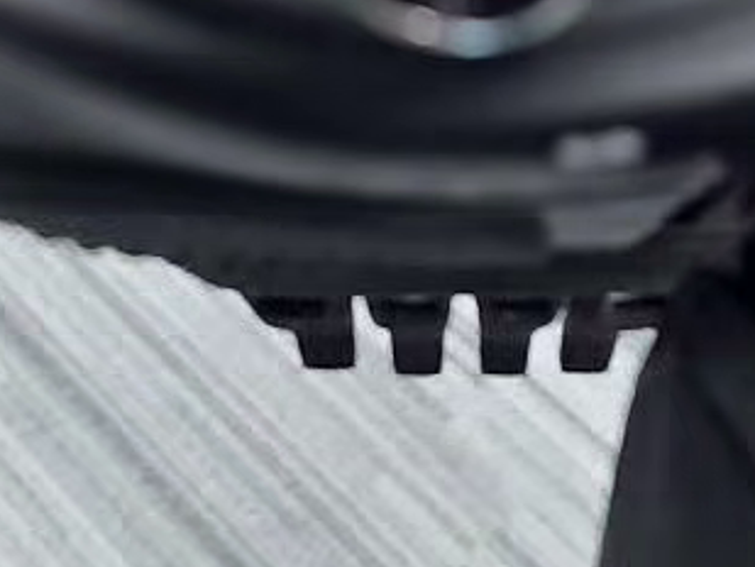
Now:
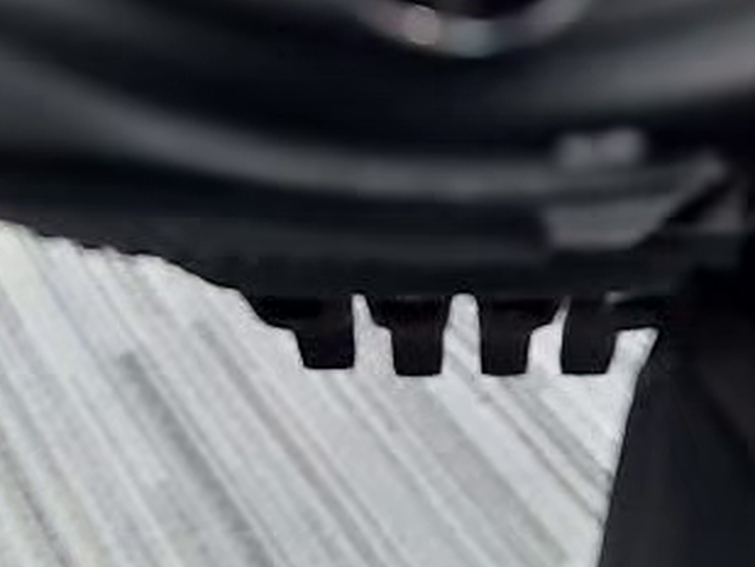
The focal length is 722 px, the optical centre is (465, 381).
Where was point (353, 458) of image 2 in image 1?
[218, 341]
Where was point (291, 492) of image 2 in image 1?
[154, 380]
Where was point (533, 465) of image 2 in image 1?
hidden
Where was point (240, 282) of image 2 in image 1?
on the gripper
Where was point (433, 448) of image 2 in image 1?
hidden
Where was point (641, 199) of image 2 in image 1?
on the gripper
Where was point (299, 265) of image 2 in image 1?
on the gripper
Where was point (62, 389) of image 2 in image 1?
out of view
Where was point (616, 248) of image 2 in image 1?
on the gripper
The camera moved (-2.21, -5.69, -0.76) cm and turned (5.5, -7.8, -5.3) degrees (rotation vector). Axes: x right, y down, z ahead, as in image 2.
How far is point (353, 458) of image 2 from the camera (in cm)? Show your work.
In image 1: (218, 341)
Lens distortion: small
Corrected for the turn = (218, 341) rotated by (-5.5, 7.8, 5.3) degrees = (325, 393)
Disparity in y = 393 − 458 = -65 px
Pixels from centre = 393 − 381 = 12 px
Depth = (focal length × move down − pixels from centre × move ahead) ÷ disparity = (722 × (-5.69) − 12 × (-0.76)) ÷ (-65) = (-4108.18 − (-9.12)) ÷ (-65) = -4099.06 ÷ (-65) = 63.1 cm
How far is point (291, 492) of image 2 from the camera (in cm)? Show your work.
In image 1: (154, 380)
Lens distortion: small
Corrected for the turn = (154, 380) rotated by (-5.5, 7.8, 5.3) degrees = (262, 425)
Disparity in y = 425 − 492 = -67 px
Pixels from centre = 425 − 381 = 44 px
Depth = (focal length × move down − pixels from centre × move ahead) ÷ disparity = (722 × (-5.69) − 44 × (-0.76)) ÷ (-67) = (-4108.18 − (-33.44)) ÷ (-67) = -4074.74 ÷ (-67) = 60.8 cm
